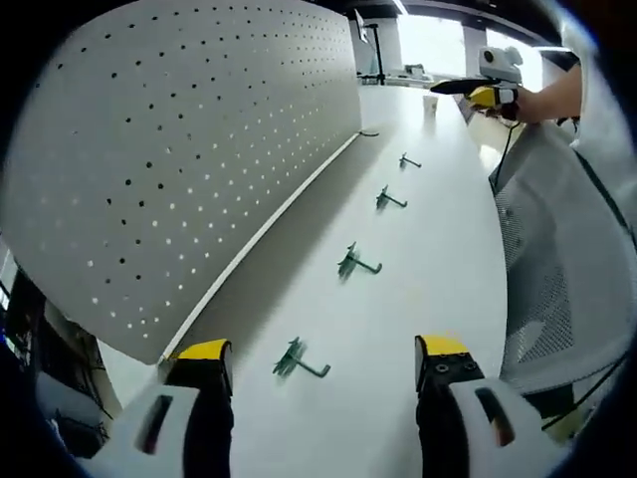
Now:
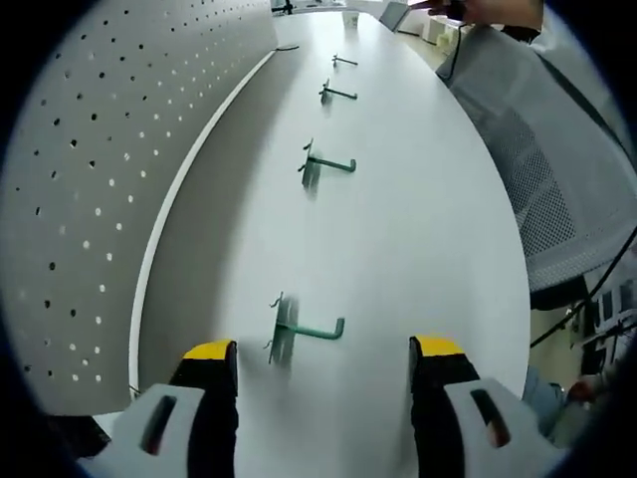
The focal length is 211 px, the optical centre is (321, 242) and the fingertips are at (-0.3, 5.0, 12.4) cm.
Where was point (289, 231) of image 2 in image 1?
[318, 302]
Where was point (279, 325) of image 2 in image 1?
[288, 355]
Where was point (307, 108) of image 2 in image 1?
[363, 209]
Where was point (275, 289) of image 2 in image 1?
[295, 333]
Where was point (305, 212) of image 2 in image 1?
[333, 293]
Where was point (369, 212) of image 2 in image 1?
[377, 305]
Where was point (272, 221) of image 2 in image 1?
[310, 292]
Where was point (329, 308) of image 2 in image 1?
[325, 357]
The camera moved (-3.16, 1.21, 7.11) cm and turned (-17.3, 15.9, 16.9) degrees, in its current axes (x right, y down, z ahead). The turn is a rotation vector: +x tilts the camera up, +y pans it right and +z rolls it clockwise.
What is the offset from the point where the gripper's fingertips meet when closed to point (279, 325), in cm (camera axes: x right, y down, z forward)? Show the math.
Same point in image 1: (288, 355)
Lens distortion: too large to triangulate
Depth by eye ≈ 12.7 cm
Right of the camera ≈ -2.7 cm
Down from the camera ≈ 5.3 cm
From the fingertips = (right, down, depth) − fingertips = (-2.7, 5.3, 12.7) − (-0.3, 5.0, 12.4) = (-2.4, 0.3, 0.3) cm
If I closed now, would that point be between the fingertips? maybe
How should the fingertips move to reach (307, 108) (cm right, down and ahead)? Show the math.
Same point in image 1: (363, 209)
Lens distortion: too large to triangulate
Depth by eye ≈ 21.4 cm
Right of the camera ≈ -1.7 cm
Down from the camera ≈ -16.1 cm
From the fingertips = (right, down, depth) − fingertips = (-1.7, -16.1, 21.4) − (-0.3, 5.0, 12.4) = (-1.4, -21.1, 9.0) cm
If I closed now, would that point be between the fingertips? no
